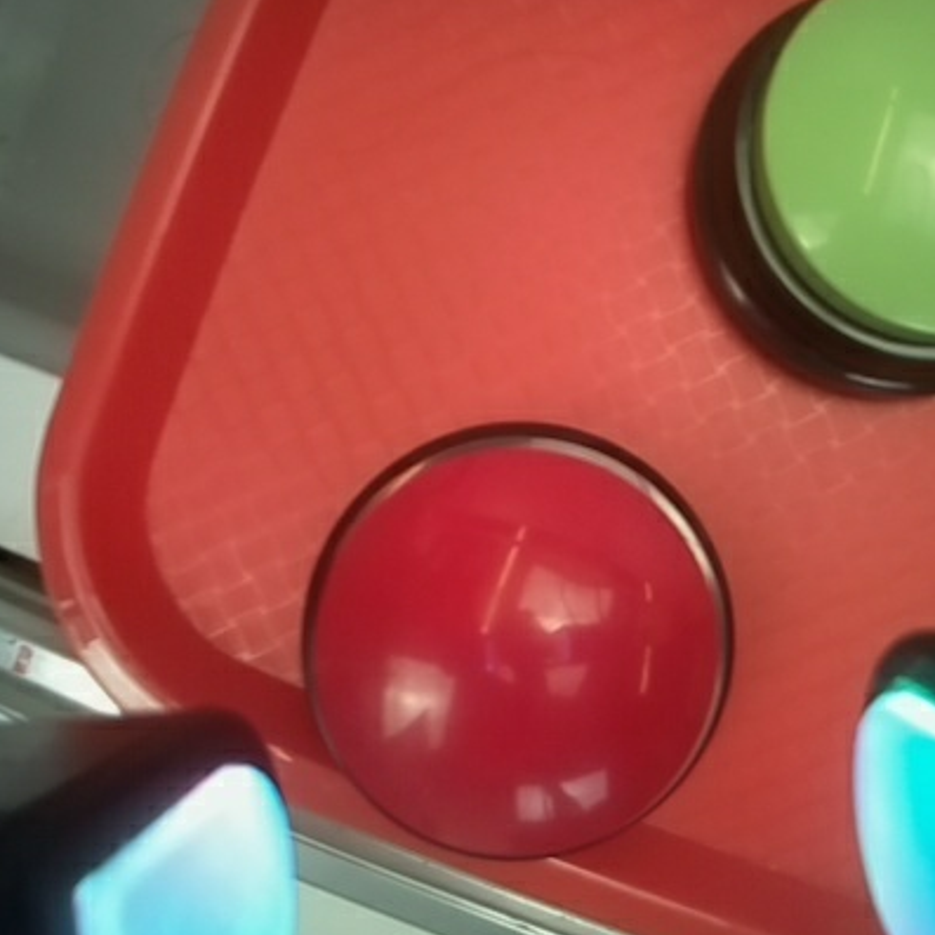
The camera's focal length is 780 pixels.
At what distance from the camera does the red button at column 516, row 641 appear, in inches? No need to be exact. 5 inches
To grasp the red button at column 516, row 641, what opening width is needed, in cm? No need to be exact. 7 centimetres
